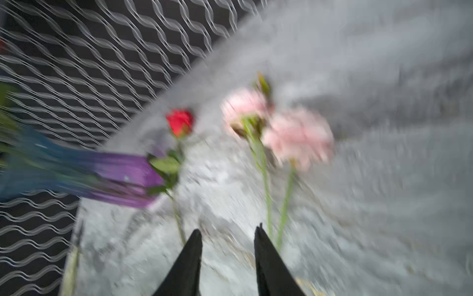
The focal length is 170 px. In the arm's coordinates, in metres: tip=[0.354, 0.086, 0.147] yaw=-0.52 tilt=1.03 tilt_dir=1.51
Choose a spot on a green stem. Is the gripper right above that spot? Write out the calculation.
Green stem: at (293, 169)
Where the gripper would land: (294, 228)
Gap right in the image ≈ 0.009 m
Gap up in the image ≈ 0.067 m
Image right, in the arm's axes = (cos(yaw), sin(yaw)) = (cos(-0.52), sin(-0.52)) = (0.868, -0.497)
Image up, in the arm's axes = (-sin(yaw), cos(yaw)) = (0.497, 0.868)
Move = gap right × image right + gap up × image up = 0.009 × (0.868, -0.497) + 0.067 × (0.497, 0.868) = (0.041, 0.054) m
New position = tip + move = (0.354, 0.086) + (0.041, 0.054) = (0.395, 0.140) m
Length of the move = √(0.041² + 0.054²) = 0.068 m
Lined up (within 0.02 m)? 0.068 ≥ 0.02, so no
